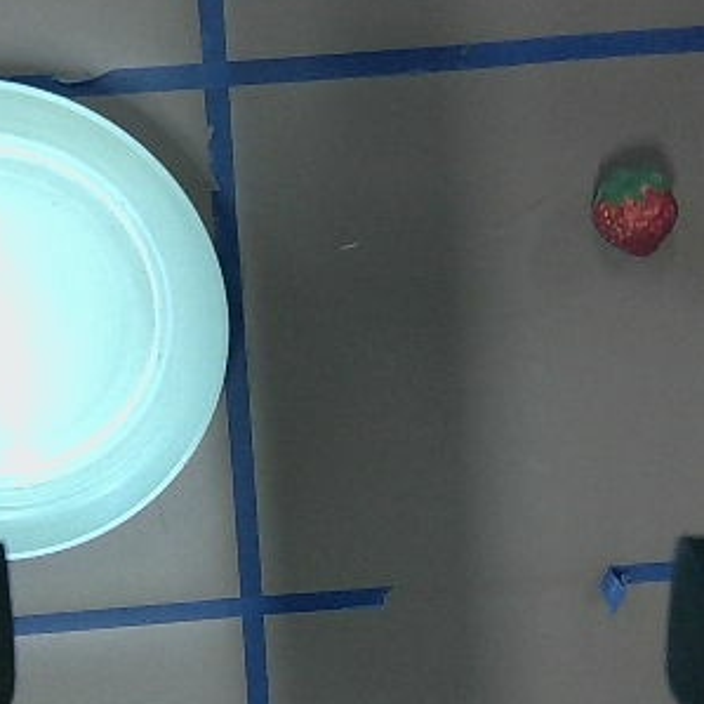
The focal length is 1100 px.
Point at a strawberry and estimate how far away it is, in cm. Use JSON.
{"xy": [634, 213], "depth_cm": 42.9}
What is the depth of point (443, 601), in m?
0.503
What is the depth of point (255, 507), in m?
0.486
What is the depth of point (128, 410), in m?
0.461
